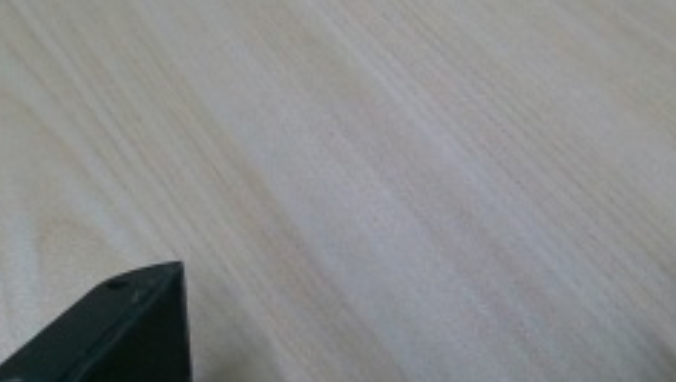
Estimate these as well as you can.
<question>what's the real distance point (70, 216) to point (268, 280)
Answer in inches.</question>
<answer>approximately 1.6 in</answer>
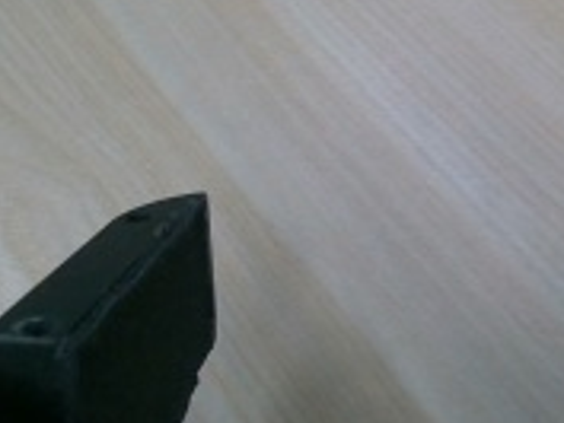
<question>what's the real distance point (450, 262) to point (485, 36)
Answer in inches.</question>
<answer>approximately 2.1 in</answer>
